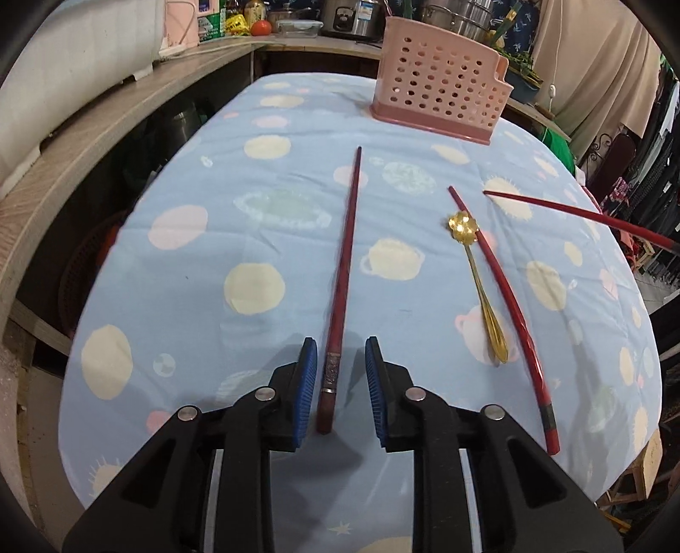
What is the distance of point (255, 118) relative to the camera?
0.261 meters

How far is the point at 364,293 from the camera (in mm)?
151

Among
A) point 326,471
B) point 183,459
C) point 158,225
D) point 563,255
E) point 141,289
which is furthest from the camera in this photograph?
point 563,255

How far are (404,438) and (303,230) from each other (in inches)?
5.47

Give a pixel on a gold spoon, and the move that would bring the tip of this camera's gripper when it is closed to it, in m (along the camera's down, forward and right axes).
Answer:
(480,289), offset (-0.025, 0.033, 0.098)

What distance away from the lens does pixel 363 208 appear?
0.190 m

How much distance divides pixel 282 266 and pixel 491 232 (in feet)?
0.572

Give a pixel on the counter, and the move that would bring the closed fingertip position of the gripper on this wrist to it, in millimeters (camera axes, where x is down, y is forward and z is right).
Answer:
[204, 272], offset (-36, 14, -83)

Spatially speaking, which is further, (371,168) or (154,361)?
(371,168)

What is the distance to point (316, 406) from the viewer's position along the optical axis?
0.374ft

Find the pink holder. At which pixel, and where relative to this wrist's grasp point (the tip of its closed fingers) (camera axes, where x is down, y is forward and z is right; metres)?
(442, 92), offset (-0.267, 0.122, 0.129)

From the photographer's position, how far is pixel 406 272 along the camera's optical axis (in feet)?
0.535

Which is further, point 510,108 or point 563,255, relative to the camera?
point 510,108

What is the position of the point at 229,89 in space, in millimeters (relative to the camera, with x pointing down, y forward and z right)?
(-487, 510, -291)

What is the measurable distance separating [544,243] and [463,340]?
0.164m

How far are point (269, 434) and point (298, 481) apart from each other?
0.182ft

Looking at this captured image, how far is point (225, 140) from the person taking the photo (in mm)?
227

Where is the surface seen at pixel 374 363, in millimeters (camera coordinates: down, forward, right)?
(35, 100, 13)

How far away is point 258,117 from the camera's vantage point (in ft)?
0.865

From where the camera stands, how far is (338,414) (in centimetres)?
11.3
